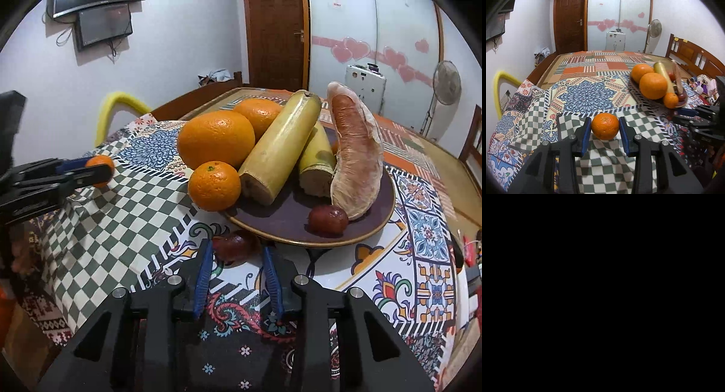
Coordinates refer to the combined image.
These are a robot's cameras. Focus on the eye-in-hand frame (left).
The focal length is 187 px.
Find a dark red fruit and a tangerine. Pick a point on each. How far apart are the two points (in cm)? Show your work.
Dark red fruit: pixel (236, 245), depth ≈ 11.8 cm
Tangerine: pixel (214, 185), depth ≈ 10.8 cm
Gap in the image plane ≈ 4.0 cm
Depth gap = 11.8 − 10.8 = 1.0 cm
Distance = √(gap in the image plane² + depth gap²) = √(4.0² + 1.0²) = 4.1 cm
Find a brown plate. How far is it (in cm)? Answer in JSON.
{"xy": [355, 229], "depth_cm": 10.7}
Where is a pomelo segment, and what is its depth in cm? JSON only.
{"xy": [355, 144], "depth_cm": 11.1}
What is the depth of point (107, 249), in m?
0.13
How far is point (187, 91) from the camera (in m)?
1.55
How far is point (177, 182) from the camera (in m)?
0.19
